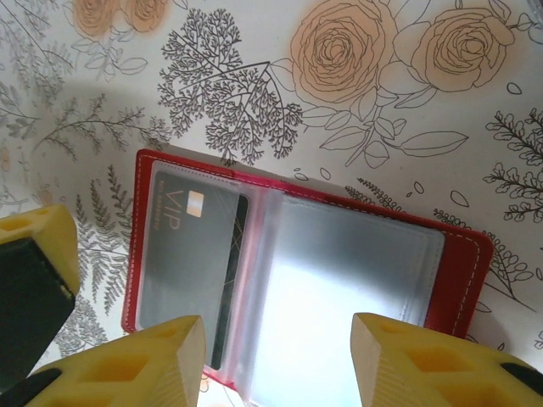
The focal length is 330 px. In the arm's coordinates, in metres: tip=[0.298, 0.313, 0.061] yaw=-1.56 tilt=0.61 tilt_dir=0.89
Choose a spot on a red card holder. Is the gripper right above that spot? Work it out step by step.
Red card holder: pixel (301, 281)
Spot straight below the gripper: (330, 285)
Error right in the image ≈ -0.013 m
Error up in the image ≈ 0.000 m
Image right, in the arm's axes = (cos(yaw), sin(yaw)) = (cos(-1.56), sin(-1.56)) = (0.011, -1.000)
Image up, in the arm's axes = (-sin(yaw), cos(yaw)) = (1.000, 0.011)
Move = error right * image right + error up * image up = -0.013 * (0.011, -1.000) + 0.000 * (1.000, 0.011) = (0.000, 0.013) m
Target = tip + move = (0.298, 0.313) + (0.000, 0.013) = (0.298, 0.326) m
Distance to move = sqrt(0.000^2 + 0.013^2) = 0.013 m
Lined up (within 0.02 m)? 0.013 < 0.02, so yes
